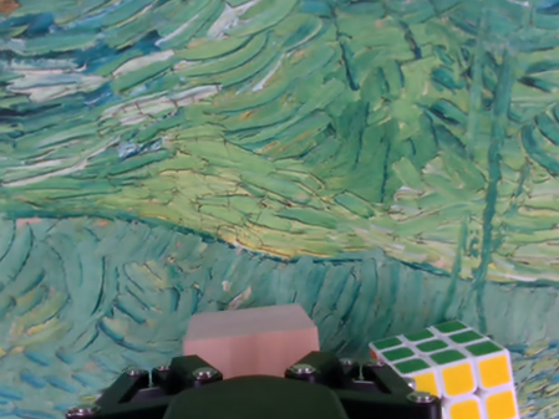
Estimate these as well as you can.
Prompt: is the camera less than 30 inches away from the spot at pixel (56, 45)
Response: yes

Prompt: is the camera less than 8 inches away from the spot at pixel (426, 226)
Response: no

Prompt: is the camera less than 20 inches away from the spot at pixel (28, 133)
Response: yes

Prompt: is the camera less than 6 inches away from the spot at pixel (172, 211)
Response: no

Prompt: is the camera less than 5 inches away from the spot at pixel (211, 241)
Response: no

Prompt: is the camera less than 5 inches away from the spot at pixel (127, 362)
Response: no

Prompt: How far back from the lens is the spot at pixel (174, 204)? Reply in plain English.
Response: Approximately 12.1 inches.

